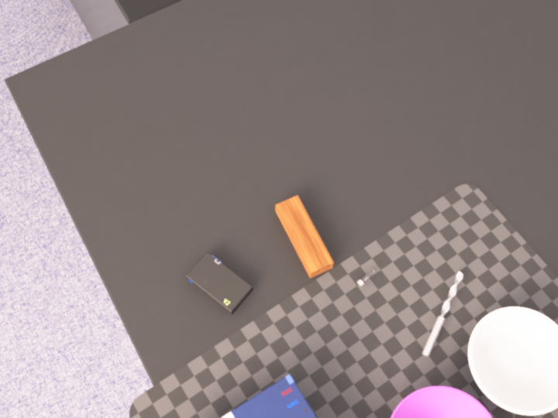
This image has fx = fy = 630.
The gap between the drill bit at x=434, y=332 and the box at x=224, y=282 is 154mm.
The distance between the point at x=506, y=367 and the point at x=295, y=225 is 215mm.
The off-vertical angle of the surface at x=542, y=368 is 44°.
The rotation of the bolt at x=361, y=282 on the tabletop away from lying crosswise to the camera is 42°.
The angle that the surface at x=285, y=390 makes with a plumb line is 90°.
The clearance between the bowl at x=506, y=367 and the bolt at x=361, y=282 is 97mm.
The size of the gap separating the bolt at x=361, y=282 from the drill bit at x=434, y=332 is 65mm.
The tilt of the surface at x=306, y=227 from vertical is 90°.
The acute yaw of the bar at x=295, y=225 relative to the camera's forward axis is 25°.
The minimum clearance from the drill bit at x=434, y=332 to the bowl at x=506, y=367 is 30mm.
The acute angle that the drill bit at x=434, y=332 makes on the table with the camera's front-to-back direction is 29°.
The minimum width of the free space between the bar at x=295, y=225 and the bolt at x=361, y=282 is 25mm.
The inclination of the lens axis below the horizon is 66°.
